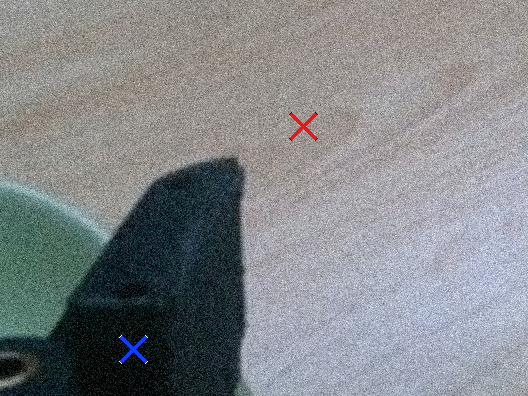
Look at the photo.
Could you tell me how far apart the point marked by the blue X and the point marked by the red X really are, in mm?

206 millimetres.

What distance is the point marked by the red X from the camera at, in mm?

275 millimetres.

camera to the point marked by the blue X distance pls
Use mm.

75 millimetres.

